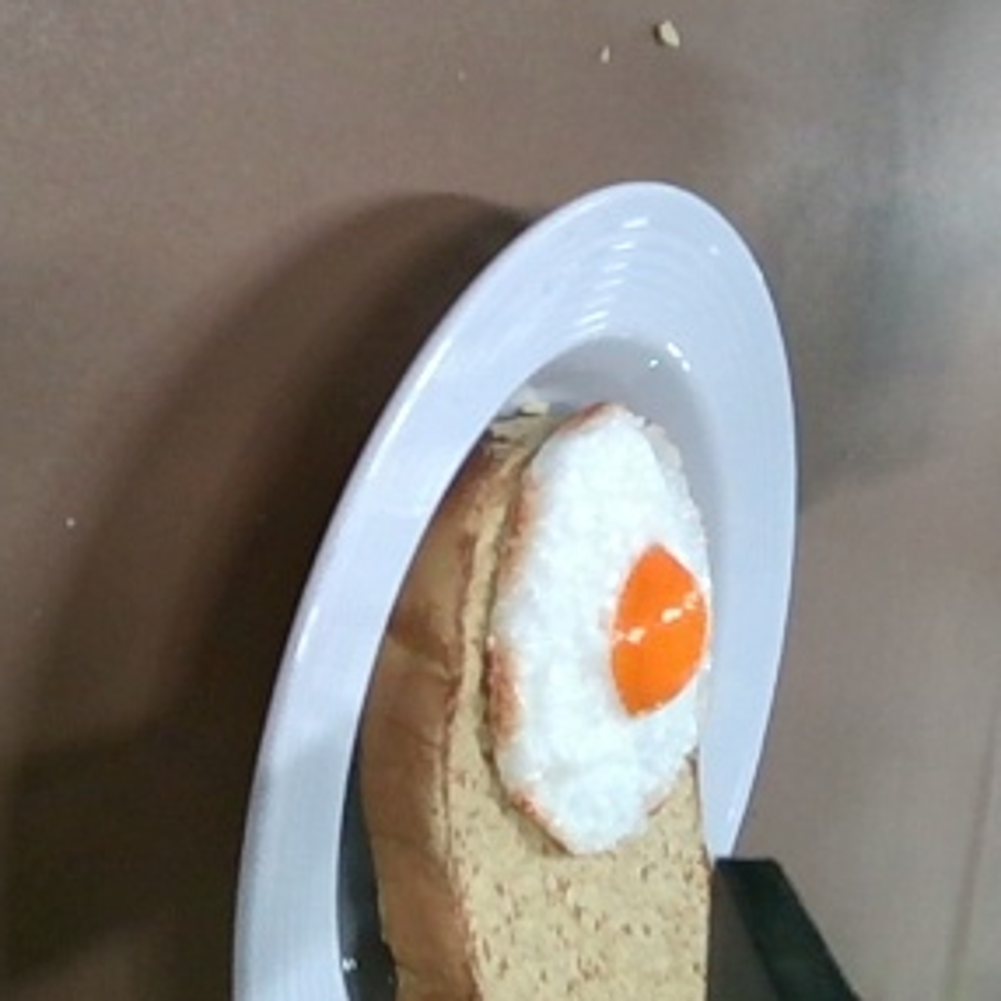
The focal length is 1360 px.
### Compute the real length of the egg-topped slice at pixel <600, 638>.
1: 4 in
2: 7 in
3: 2 in
4: 1 in
1

